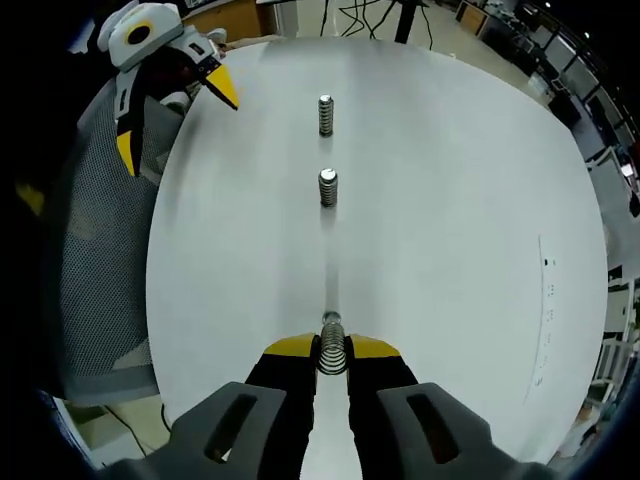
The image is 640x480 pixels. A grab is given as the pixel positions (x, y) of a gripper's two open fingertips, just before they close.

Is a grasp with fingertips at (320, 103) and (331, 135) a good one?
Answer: Yes

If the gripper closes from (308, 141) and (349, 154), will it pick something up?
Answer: No

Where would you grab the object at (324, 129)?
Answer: [[307, 114], [345, 122]]

